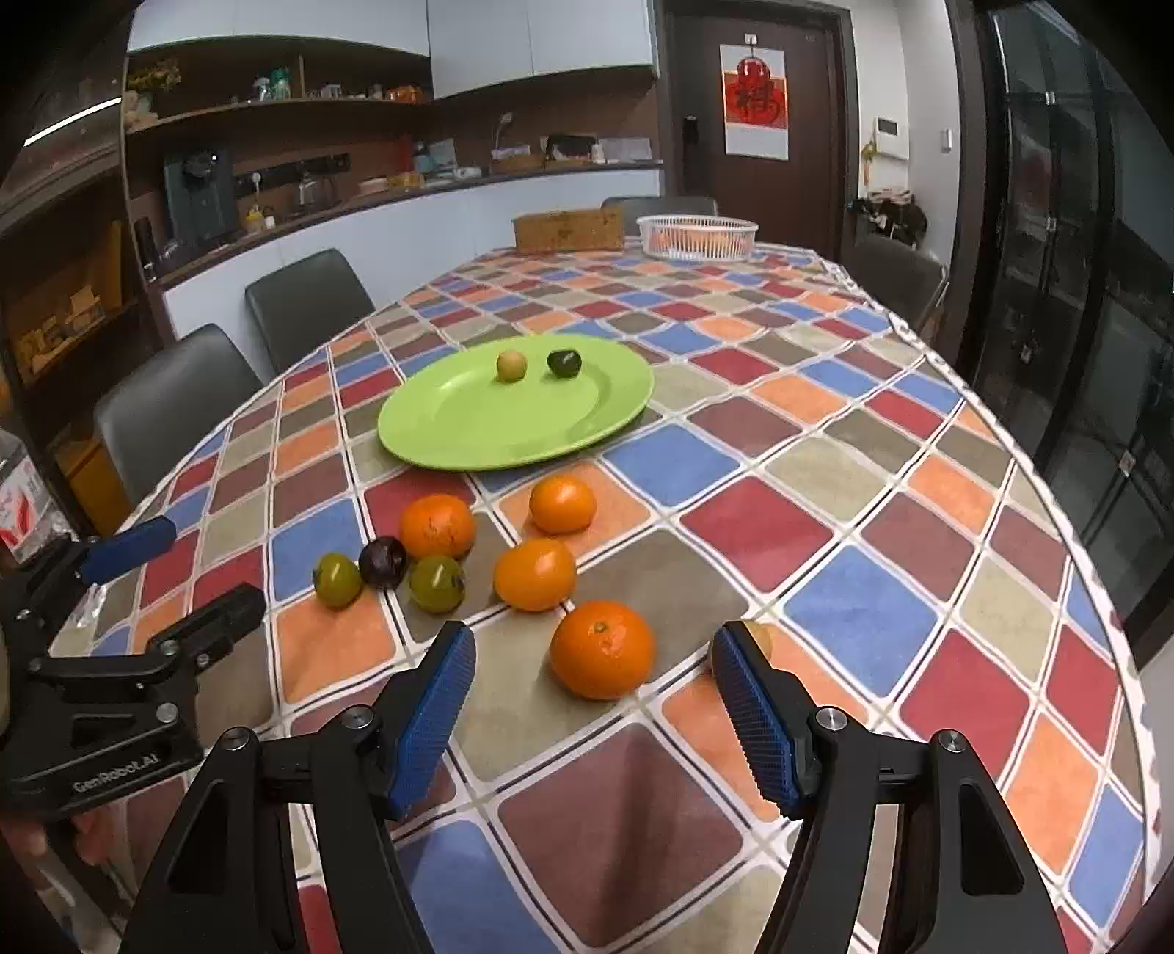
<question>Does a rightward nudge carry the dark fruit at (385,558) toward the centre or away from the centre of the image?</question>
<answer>Toward the centre</answer>
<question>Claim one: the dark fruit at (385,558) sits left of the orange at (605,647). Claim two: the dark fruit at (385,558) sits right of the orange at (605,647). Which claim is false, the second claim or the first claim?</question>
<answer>The second claim</answer>
